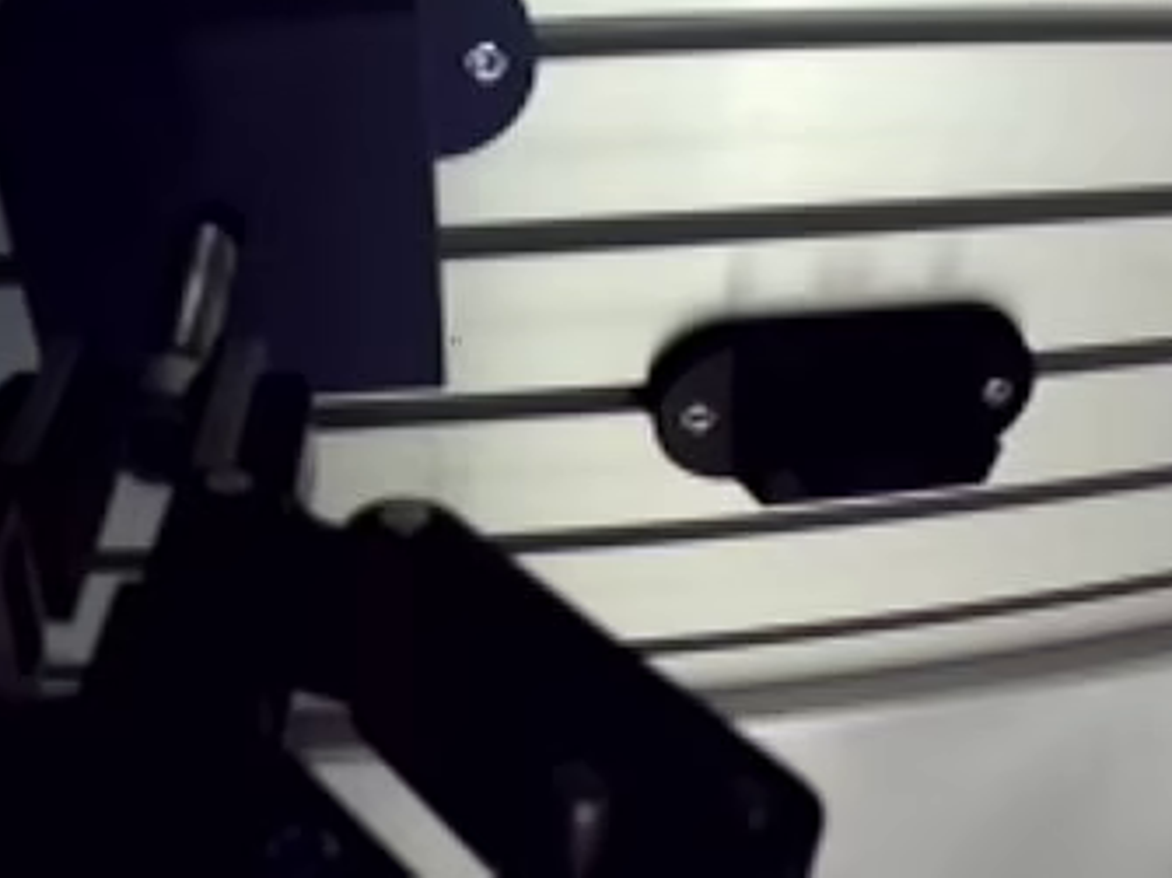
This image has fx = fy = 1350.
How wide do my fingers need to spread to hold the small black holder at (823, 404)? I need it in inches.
1.8 in wide.
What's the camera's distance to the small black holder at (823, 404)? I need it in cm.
About 31.5 cm from the camera.
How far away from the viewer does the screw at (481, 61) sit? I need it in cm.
The depth is 27.5 cm.
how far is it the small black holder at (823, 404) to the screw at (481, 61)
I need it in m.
It's about 0.122 m.
